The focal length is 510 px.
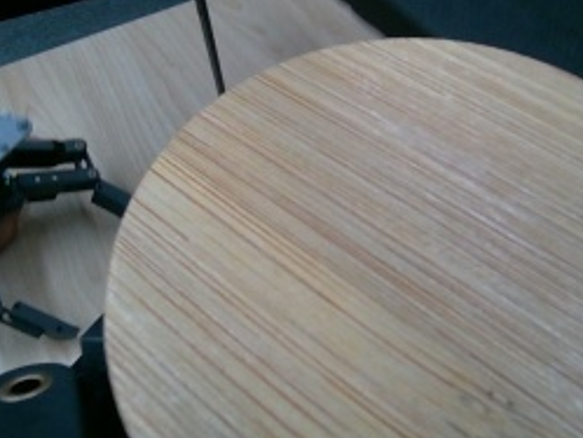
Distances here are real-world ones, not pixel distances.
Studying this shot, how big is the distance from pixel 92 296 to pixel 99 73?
248mm

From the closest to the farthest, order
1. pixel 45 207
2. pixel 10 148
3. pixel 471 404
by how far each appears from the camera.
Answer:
pixel 471 404 → pixel 10 148 → pixel 45 207

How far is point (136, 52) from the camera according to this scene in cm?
54.4

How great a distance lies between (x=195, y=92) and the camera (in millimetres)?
509

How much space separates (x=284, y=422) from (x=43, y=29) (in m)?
1.50

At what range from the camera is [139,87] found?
0.52 meters

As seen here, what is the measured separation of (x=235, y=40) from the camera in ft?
1.82

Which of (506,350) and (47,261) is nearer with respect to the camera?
(506,350)

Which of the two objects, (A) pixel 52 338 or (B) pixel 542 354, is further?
(A) pixel 52 338

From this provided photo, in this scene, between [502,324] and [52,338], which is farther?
[52,338]

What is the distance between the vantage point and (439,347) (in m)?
0.06

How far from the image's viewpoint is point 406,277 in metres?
0.07

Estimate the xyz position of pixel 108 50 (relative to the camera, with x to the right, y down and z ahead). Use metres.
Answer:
(-0.186, -0.174, 0.548)

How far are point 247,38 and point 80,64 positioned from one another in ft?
0.56

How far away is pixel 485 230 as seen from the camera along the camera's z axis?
0.07 metres

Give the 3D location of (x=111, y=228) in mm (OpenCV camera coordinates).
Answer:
(-144, 8, 426)

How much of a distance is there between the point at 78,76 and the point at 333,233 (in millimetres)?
522

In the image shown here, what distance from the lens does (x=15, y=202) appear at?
14.48 inches

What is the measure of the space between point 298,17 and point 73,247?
0.34m

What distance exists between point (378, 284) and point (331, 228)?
0.036 feet

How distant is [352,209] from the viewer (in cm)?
7.4

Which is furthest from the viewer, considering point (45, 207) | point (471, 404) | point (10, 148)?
point (45, 207)

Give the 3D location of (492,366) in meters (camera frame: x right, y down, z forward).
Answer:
(0.025, 0.018, 0.060)
